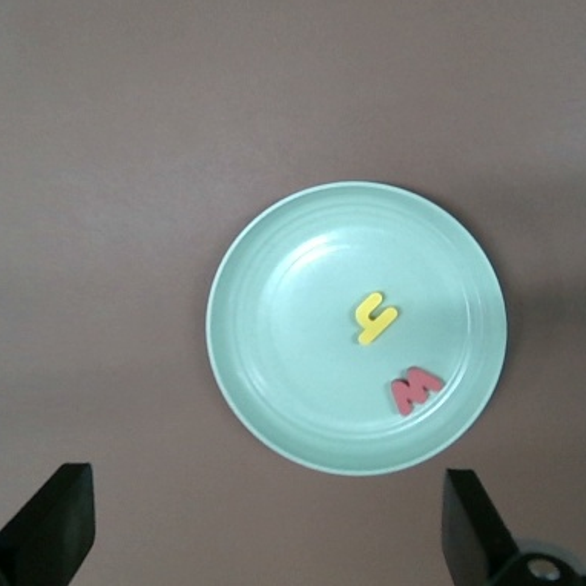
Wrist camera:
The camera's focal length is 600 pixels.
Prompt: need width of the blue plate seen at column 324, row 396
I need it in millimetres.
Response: 198

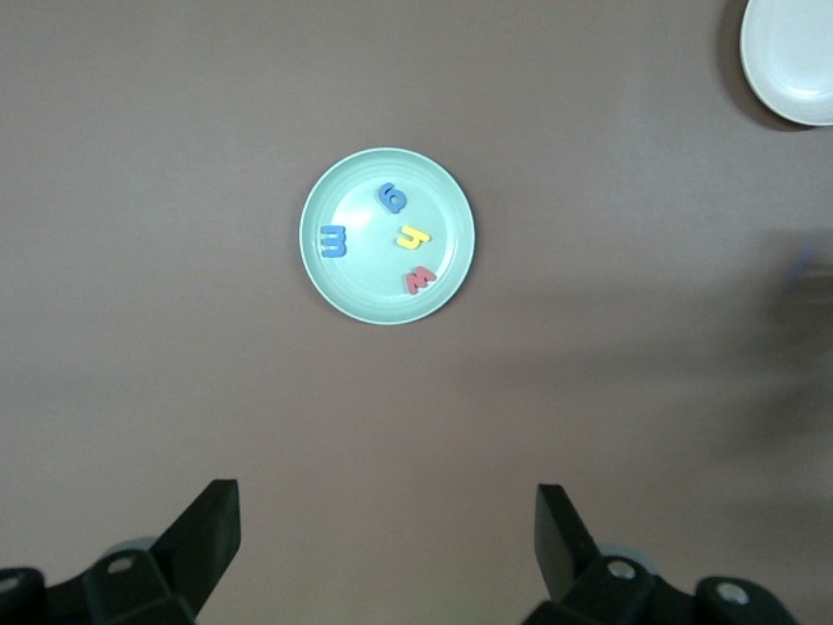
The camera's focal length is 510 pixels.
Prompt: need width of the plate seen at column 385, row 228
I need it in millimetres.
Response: 199

